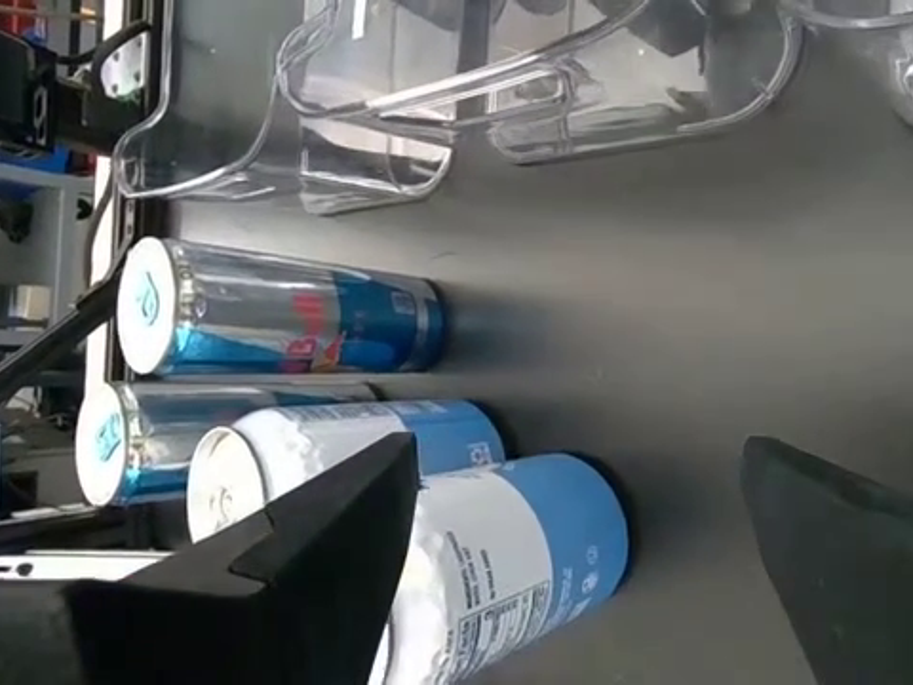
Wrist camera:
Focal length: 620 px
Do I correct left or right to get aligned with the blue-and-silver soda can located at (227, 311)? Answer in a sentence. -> From the hand's current position, the blue-and-silver soda can located at (227, 311) is to the left.
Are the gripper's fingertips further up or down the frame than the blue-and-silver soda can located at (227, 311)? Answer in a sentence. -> In the frame, the gripper's fingertips appear further down.
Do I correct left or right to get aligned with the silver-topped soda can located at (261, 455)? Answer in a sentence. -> From the hand's current position, the silver-topped soda can located at (261, 455) is to the left.
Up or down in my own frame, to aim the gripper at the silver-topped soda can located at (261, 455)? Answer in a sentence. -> For pointing at the silver-topped soda can located at (261, 455), the required vertical shift in the gripper frame is down.
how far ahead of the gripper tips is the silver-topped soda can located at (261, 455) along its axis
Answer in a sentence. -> Moving straight along its axis, the tool tip reaches the level of the silver-topped soda can located at (261, 455) after 91 mm.
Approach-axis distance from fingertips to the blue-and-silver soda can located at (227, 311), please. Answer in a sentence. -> The along-axis distance from the fingertips to the blue-and-silver soda can located at (227, 311) works out to 129 mm.
